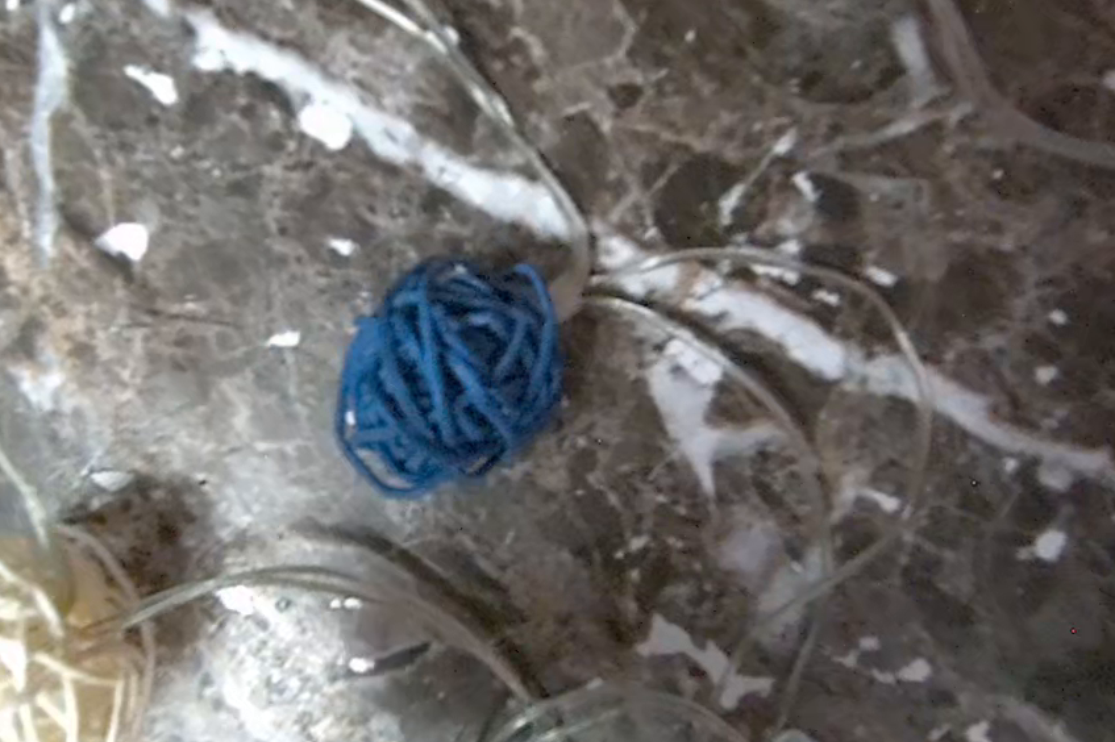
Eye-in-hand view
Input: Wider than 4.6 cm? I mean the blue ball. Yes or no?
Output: No.
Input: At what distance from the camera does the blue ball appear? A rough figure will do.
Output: Approx. 11 cm.
